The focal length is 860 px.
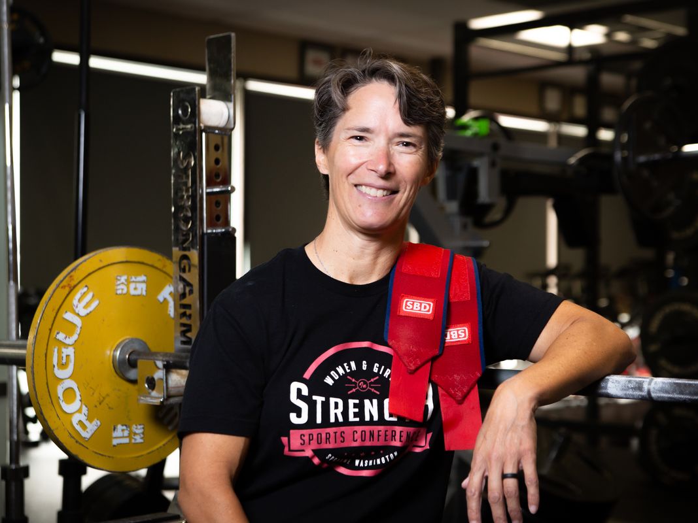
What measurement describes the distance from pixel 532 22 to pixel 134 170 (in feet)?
10.1

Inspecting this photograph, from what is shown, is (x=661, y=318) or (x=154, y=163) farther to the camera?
(x=154, y=163)

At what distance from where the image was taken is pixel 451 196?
3.73 m

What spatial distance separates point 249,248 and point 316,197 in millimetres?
738

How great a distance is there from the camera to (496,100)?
863 cm

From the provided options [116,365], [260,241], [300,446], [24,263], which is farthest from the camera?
[260,241]

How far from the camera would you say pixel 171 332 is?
1773 millimetres

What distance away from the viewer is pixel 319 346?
1.24 m

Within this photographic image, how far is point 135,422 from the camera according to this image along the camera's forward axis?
167cm

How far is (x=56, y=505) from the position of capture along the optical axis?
338cm

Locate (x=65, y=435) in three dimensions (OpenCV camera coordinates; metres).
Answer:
(-0.51, 0.32, 1.56)

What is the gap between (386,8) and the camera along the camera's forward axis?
6.27m

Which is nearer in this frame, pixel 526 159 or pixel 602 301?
pixel 526 159

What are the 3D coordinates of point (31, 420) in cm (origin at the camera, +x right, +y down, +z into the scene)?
(-146, 73, 396)

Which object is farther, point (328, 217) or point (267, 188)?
point (267, 188)

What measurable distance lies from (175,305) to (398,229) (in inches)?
18.3

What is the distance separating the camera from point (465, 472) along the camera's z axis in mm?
2829

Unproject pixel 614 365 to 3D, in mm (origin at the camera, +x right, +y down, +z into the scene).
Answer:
(393, 154, 1269)

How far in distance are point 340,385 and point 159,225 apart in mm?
5352

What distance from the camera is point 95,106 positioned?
6005 millimetres

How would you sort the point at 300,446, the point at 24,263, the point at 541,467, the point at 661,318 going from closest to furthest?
1. the point at 300,446
2. the point at 541,467
3. the point at 661,318
4. the point at 24,263

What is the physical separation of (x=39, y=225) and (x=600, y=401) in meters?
4.41

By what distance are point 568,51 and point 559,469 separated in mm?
3164
